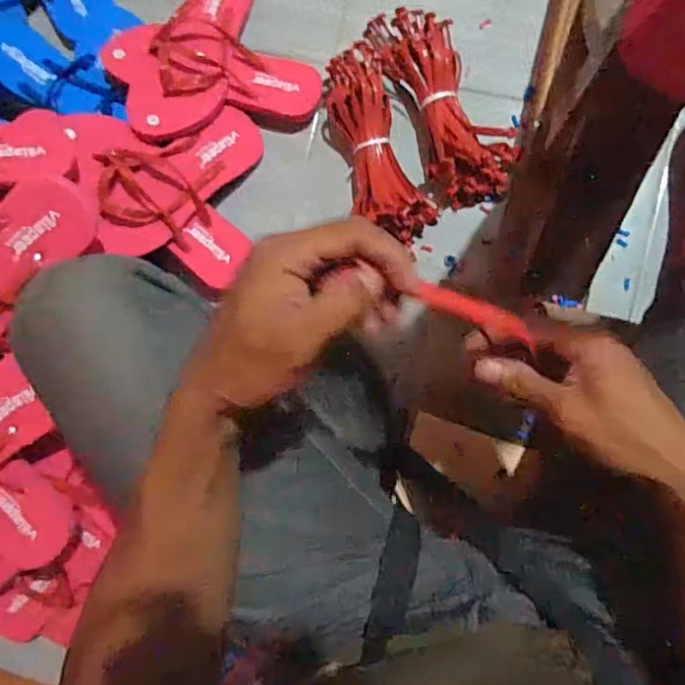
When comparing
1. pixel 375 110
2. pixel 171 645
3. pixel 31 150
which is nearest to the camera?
pixel 171 645

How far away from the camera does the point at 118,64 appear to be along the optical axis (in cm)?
64.3

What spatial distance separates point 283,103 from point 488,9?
265 mm

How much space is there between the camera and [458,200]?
637 millimetres

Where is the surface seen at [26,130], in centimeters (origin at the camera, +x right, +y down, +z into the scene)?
(-30.5, -20.7, 56.6)

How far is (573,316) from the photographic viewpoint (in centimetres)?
51.6

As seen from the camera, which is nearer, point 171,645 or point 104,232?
point 171,645

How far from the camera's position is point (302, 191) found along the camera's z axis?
717 millimetres

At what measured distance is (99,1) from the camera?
0.692m

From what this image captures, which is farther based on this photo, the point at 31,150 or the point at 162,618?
the point at 31,150

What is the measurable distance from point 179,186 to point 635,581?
549mm

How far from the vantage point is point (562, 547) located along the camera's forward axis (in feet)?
1.292

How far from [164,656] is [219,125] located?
53.5cm

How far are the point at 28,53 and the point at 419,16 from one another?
1.412 ft

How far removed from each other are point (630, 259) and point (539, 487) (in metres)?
0.329

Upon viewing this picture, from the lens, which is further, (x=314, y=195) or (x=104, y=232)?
(x=314, y=195)

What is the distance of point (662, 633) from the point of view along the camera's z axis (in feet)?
1.150

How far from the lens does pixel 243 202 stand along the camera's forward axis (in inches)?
27.96

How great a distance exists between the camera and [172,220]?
2.033 ft

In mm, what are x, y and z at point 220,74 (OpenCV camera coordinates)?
(-134, -298, 632)

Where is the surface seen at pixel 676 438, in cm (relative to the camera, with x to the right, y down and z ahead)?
(17.2, 4.9, 28.8)

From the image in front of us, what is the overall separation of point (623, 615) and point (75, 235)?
55.0 centimetres

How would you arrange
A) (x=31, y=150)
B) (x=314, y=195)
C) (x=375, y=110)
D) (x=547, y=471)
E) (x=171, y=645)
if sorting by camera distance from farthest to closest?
(x=314, y=195) → (x=375, y=110) → (x=31, y=150) → (x=547, y=471) → (x=171, y=645)
